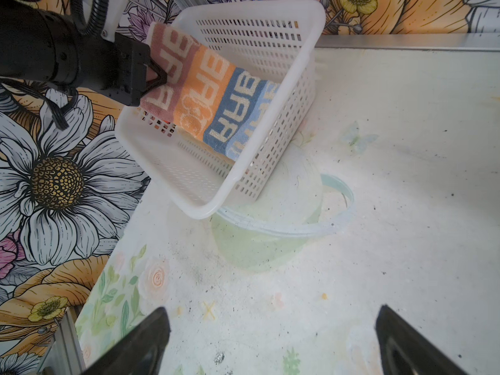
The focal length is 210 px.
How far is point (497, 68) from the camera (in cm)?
22.2
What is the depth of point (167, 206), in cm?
43.1
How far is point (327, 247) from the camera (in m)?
0.26
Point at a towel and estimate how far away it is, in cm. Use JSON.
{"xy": [212, 98], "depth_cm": 34.2}
